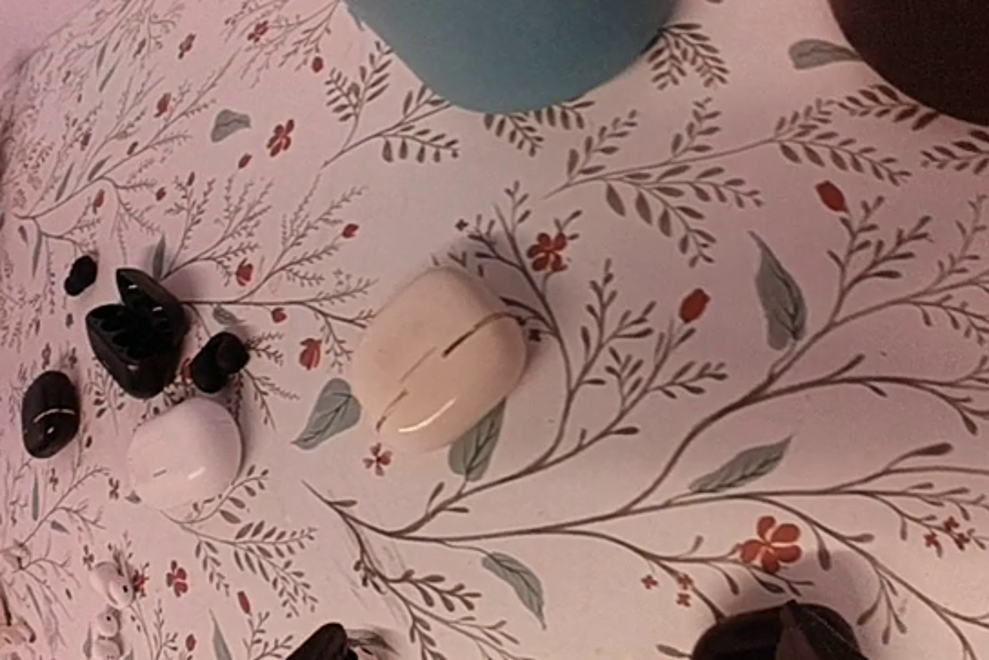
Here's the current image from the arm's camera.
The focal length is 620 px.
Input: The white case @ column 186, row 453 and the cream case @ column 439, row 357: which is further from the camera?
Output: The white case
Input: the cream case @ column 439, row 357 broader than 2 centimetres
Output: Yes
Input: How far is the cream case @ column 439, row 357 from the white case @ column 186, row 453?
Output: Approximately 12.0 centimetres
